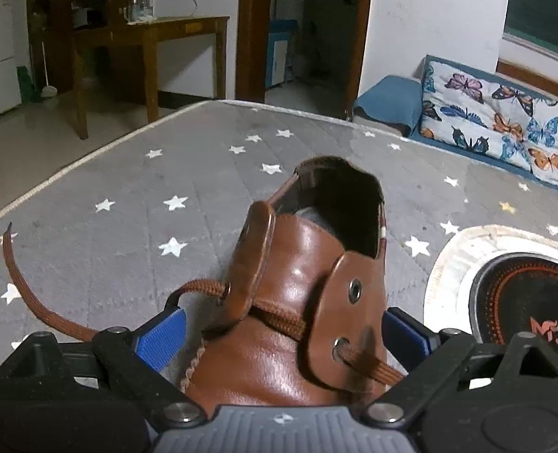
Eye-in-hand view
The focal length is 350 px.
Prompt: How much extra depth does the point at (385, 42) have over the point at (515, 343) in m? Just the number.
Response: 1.66

Prompt: How much larger is the depth of the point at (145, 61) than that of the point at (452, 236) in m? Just the number.
Response: 1.29

Prompt: What's the distance from my viewpoint to the point at (103, 39) in m? Just the number.
Response: 1.61

Prompt: Less than 1m from the camera: is that where the point at (510, 50) is? Return a boolean.
Response: false

